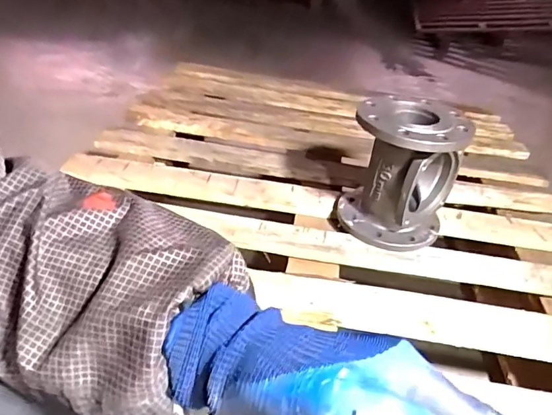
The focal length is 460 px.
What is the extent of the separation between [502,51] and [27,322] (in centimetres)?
274.4

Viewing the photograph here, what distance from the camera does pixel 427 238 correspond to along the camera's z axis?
856mm

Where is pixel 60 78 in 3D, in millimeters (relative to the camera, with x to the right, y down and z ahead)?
(-783, -466, 1679)

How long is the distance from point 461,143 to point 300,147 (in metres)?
0.527

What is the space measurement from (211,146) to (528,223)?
28.17 inches

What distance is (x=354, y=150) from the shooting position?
3.823 feet

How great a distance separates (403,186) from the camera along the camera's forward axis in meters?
0.788

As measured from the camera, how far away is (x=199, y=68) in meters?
1.517

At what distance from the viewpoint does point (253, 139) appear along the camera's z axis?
1.162m

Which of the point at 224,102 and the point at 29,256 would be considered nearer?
the point at 29,256

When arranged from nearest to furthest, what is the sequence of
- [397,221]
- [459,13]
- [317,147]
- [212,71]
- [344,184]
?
[397,221]
[344,184]
[317,147]
[212,71]
[459,13]

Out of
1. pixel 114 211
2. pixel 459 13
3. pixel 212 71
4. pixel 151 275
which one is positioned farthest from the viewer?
pixel 459 13

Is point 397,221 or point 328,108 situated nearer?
point 397,221

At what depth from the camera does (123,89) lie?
63.34 inches

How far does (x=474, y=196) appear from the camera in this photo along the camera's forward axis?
1034 mm

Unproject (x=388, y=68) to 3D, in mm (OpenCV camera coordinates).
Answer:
(557, -688, 2287)

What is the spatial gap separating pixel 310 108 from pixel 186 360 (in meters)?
1.214

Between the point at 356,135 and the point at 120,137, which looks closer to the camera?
the point at 120,137

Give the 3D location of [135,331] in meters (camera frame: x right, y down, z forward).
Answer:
(-0.064, 0.056, 0.208)

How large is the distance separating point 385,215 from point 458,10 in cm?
204.0

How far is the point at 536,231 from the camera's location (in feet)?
2.989

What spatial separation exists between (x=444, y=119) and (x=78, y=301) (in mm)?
680

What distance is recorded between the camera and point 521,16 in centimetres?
228.7
